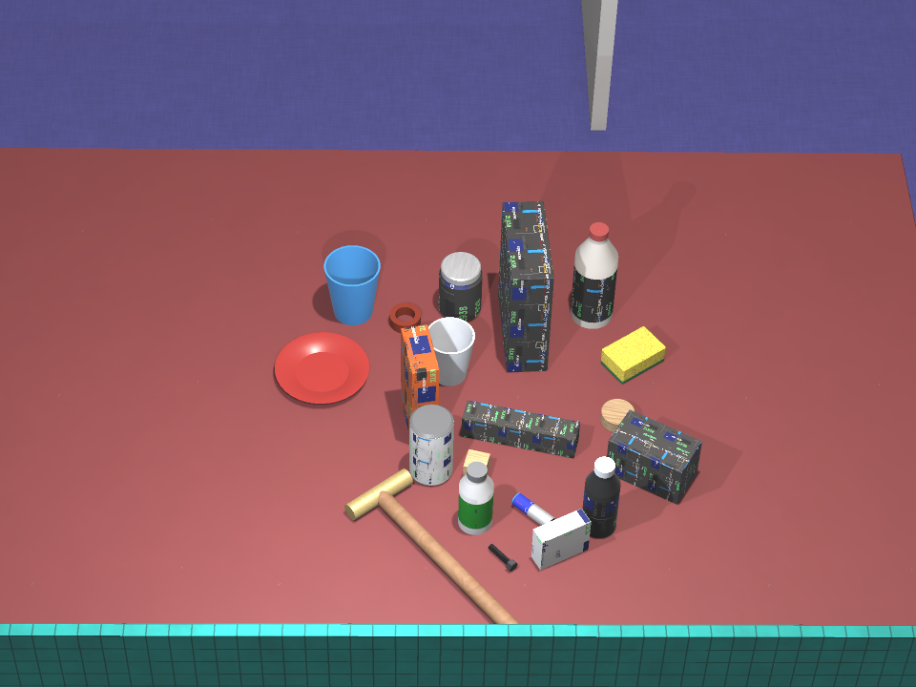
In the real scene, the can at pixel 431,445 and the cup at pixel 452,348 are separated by 1 ft, point to point.
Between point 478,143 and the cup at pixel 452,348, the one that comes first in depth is the cup at pixel 452,348.
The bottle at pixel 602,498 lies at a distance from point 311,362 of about 2 ft.
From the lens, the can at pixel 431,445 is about 11 ft away.
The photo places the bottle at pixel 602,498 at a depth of 11 ft.
